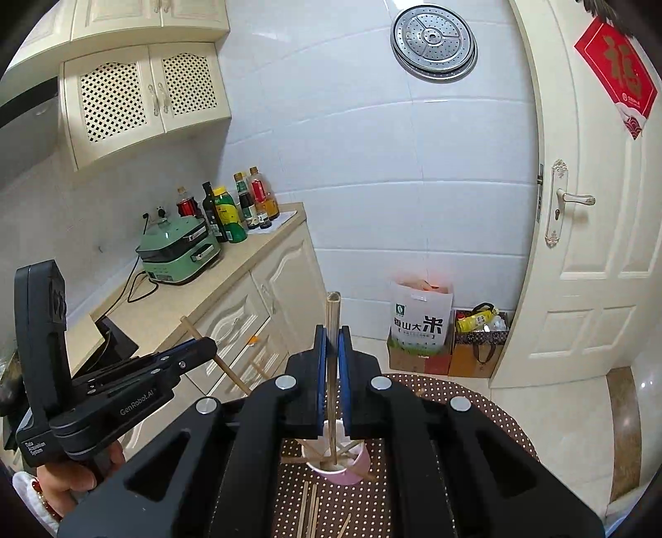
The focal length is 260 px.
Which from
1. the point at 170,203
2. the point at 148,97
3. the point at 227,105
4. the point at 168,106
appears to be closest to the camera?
the point at 148,97

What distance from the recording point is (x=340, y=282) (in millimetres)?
1268

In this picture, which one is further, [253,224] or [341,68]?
[253,224]

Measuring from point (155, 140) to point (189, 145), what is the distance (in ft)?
1.21

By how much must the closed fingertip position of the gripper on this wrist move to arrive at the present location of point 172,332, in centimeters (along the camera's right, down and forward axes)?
(-42.0, 12.9, 43.8)

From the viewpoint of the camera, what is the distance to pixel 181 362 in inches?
5.71

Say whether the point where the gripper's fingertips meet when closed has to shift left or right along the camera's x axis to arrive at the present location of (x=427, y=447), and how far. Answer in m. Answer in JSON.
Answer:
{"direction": "right", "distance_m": 0.023}

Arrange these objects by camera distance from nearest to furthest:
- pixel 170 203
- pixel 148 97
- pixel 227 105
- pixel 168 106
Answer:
pixel 148 97
pixel 168 106
pixel 227 105
pixel 170 203

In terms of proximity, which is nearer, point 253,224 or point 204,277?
point 204,277

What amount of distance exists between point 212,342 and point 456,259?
96.4 centimetres

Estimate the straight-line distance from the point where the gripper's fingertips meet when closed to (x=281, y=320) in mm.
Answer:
935

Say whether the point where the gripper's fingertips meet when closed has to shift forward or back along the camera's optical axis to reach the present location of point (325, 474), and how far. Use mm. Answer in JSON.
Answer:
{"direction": "forward", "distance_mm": 105}

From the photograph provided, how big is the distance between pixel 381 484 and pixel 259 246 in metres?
0.81

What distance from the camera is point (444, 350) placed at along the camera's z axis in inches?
39.40

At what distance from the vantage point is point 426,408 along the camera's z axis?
0.225 ft

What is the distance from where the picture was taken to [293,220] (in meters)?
1.05

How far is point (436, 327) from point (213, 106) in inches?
52.76

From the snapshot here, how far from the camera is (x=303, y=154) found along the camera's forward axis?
3.135 ft

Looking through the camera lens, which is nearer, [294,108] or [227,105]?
[294,108]

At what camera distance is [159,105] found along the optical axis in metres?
0.63

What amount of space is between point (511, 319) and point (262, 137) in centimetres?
136.9

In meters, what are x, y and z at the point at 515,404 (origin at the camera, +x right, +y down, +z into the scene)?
(0.856, 0.621, 0.825)

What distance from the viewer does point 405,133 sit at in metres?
0.76

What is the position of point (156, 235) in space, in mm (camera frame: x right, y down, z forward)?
(-607, -120, 735)

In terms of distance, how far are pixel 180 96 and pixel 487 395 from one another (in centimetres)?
184.9

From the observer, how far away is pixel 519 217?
0.73m

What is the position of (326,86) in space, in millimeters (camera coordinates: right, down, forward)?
(-15, -663, 751)
